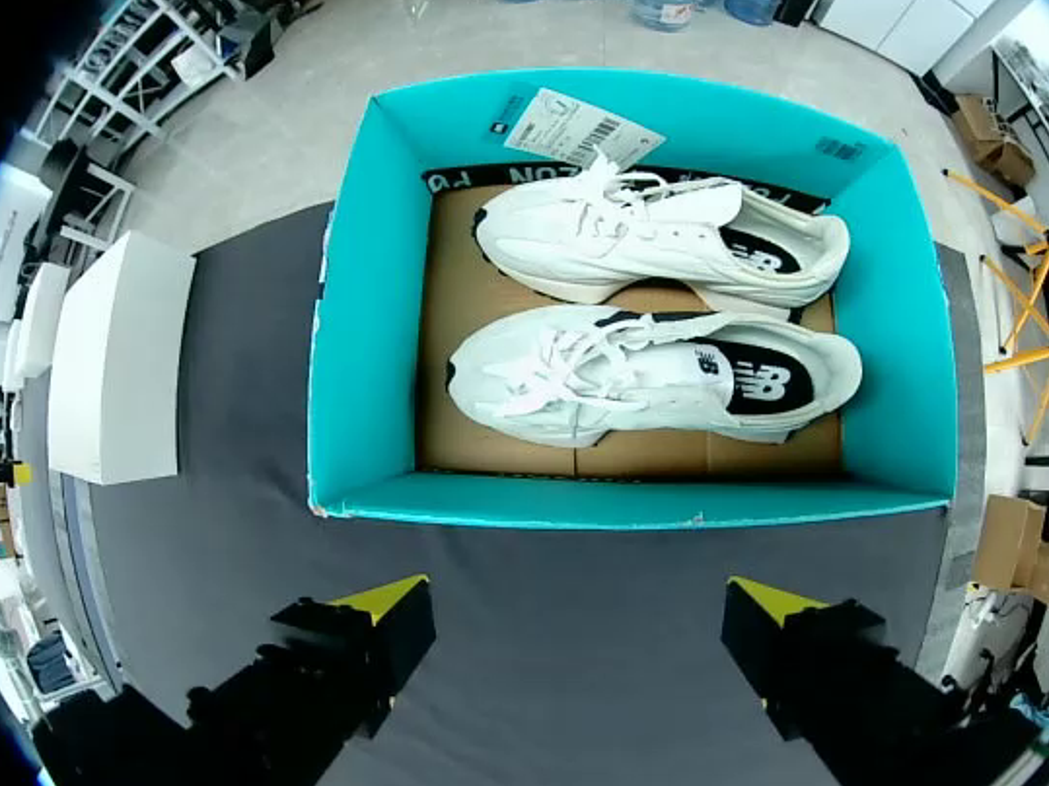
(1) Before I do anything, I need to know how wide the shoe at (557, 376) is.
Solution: Close to 7.1 cm.
